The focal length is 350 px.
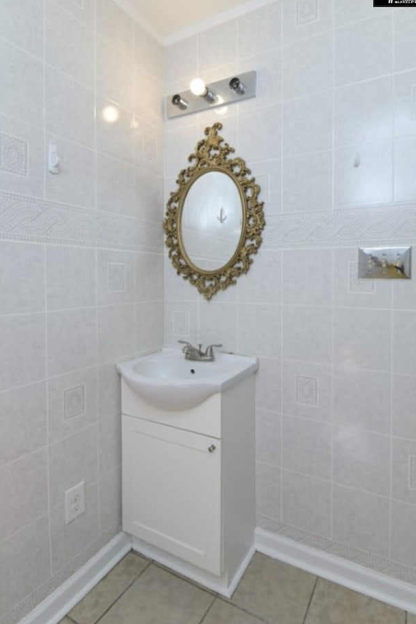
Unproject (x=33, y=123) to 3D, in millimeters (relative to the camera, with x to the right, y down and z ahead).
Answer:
(-604, -651, 1221)

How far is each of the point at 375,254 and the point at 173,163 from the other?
1101 mm

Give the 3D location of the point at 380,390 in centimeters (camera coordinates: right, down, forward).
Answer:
(69, 31, 140)

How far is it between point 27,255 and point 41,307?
19cm

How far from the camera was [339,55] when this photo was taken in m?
1.41

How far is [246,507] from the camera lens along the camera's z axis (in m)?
1.60

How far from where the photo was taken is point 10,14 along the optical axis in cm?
114

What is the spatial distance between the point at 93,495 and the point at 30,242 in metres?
1.06

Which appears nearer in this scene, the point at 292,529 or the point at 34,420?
the point at 34,420

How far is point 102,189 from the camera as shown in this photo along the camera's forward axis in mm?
1508

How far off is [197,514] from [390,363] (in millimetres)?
971

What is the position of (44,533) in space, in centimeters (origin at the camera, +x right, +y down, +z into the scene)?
(-60, 81, 131)

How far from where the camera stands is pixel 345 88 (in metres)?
1.40

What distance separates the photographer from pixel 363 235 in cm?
140

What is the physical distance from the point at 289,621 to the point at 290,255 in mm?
1405

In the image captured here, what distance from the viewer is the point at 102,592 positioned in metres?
1.44

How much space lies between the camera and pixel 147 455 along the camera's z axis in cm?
154

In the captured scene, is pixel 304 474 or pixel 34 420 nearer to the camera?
pixel 34 420

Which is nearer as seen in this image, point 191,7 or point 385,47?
point 385,47

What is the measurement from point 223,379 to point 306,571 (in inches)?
37.6

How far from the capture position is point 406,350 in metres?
1.35
